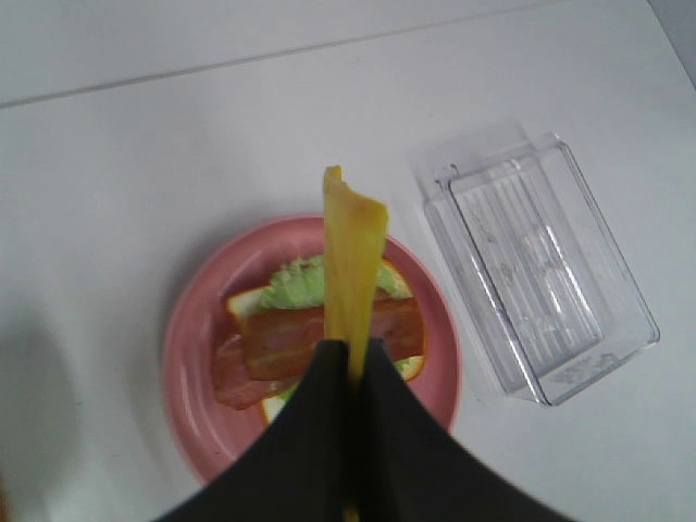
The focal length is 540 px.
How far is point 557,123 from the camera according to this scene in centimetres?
53.8

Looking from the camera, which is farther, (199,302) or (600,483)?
(600,483)

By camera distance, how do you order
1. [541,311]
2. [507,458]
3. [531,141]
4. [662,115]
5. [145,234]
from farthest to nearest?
[662,115], [531,141], [541,311], [507,458], [145,234]

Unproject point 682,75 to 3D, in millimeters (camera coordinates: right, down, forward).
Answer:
(389, -187, 627)

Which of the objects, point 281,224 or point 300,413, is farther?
point 281,224

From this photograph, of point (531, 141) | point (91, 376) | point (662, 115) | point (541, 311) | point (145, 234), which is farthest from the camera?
point (662, 115)

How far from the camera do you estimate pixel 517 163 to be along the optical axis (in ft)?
1.66

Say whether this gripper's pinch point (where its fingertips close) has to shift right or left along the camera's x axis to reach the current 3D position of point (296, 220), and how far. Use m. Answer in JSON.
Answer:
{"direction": "left", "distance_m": 0.035}

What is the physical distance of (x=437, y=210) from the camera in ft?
1.51

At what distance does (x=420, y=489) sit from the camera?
0.07 m

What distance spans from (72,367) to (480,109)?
0.40 m

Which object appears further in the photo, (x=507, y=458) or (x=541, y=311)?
(x=541, y=311)

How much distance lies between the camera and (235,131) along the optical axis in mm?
417

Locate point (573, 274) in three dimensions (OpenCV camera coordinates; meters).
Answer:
(0.208, 0.034, 0.492)

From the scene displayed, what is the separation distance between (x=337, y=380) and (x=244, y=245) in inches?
11.21

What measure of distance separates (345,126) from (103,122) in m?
0.18

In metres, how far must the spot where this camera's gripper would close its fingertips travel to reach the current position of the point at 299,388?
0.03

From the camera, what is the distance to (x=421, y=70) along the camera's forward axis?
0.50 meters

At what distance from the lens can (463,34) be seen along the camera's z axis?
0.53 metres

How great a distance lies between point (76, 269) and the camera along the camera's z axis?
1.159 ft

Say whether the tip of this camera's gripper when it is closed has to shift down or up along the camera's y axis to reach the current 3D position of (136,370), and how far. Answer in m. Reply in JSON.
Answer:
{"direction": "down", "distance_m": 0.054}

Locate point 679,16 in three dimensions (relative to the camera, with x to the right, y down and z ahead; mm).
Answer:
(383, -253, 622)

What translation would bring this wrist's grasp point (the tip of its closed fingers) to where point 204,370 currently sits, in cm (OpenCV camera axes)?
(-9.3, 5.6, 23.5)

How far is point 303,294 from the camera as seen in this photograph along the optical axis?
14.53 inches

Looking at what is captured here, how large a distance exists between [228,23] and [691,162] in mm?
505

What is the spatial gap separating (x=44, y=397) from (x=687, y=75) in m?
0.72

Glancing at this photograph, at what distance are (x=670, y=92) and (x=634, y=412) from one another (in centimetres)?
36.2
